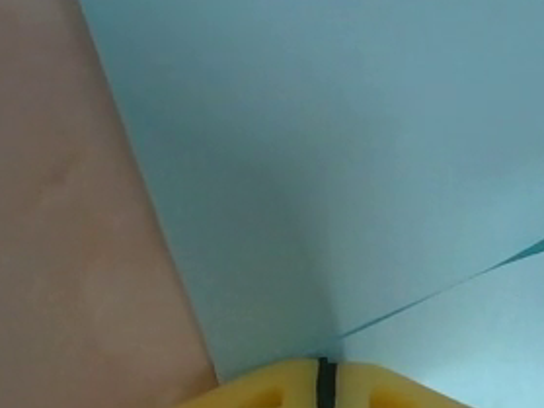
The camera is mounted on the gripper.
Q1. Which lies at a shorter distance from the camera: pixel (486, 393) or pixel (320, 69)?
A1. pixel (320, 69)

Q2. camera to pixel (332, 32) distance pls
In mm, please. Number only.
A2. 78

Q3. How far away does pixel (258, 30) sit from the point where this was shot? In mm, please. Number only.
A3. 76

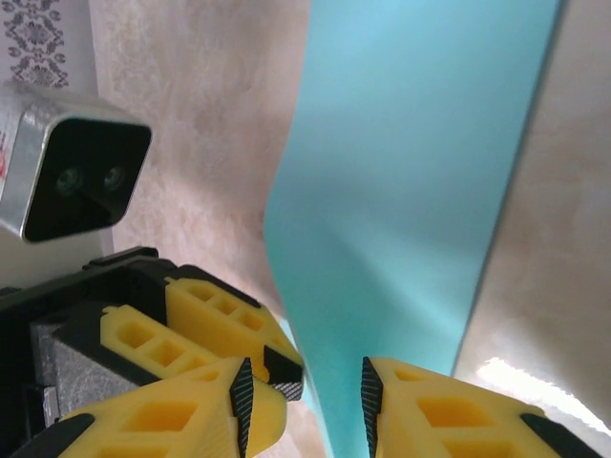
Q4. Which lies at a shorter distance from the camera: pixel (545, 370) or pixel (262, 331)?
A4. pixel (545, 370)

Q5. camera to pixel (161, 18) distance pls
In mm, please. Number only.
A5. 291

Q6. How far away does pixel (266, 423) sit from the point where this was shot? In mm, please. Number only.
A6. 116

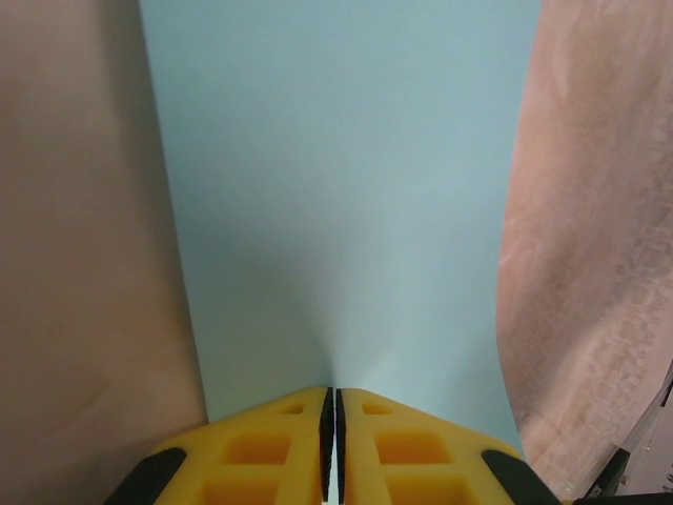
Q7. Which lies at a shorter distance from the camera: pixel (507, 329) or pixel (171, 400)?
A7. pixel (171, 400)

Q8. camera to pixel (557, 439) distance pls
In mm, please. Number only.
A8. 251

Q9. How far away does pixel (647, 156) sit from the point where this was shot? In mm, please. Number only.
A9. 193

